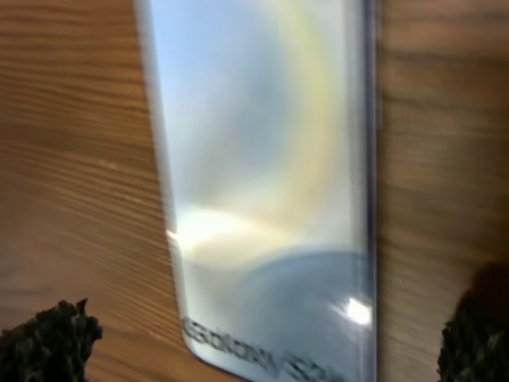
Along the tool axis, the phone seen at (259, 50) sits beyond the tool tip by 0.042m.
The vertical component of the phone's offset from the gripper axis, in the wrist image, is 0.063m up.
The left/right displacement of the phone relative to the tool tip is 0.004m left.
